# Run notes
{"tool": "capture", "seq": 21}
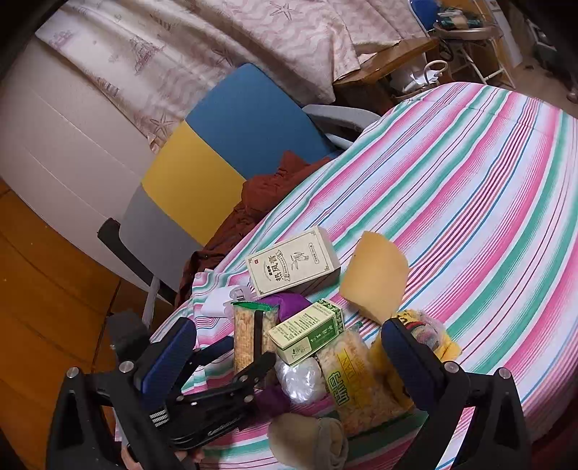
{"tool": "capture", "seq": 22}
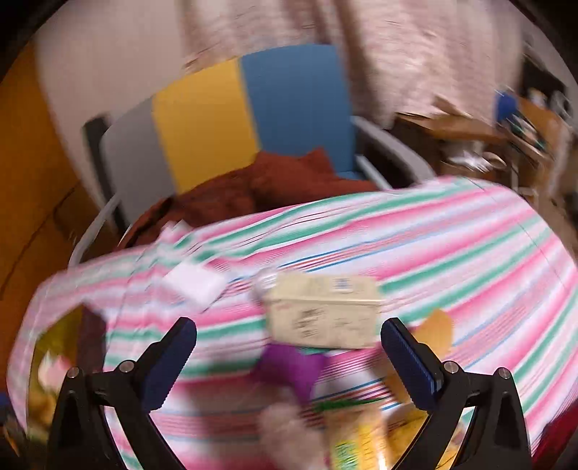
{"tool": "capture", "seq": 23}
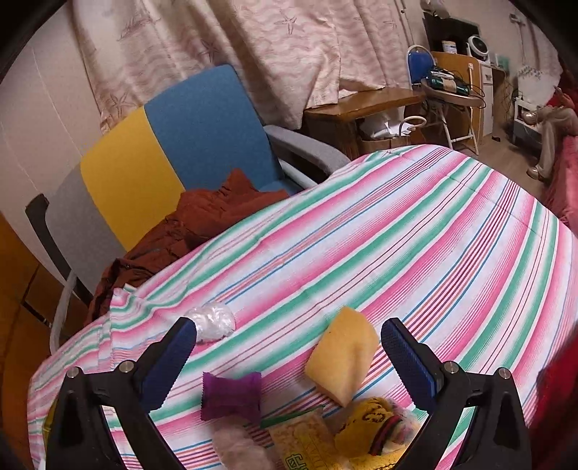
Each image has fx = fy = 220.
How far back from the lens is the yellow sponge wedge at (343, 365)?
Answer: 14.1 cm
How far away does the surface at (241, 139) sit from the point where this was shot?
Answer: 73.8 cm
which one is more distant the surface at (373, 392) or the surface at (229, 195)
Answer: The surface at (229, 195)
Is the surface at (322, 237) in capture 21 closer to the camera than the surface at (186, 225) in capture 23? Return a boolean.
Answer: True
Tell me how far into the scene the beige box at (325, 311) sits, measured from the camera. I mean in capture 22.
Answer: 17.8 cm
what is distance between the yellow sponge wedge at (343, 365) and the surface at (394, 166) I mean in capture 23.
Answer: 36.4 cm
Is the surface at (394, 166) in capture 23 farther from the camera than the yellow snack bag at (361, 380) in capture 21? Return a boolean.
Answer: True
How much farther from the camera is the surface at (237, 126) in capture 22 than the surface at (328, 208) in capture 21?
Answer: 36.7 cm
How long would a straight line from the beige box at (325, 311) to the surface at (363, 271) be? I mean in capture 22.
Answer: 10.5 cm
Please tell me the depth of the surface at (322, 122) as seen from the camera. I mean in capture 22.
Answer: 70.5 cm
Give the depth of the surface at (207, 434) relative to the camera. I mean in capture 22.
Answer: 15.7 cm
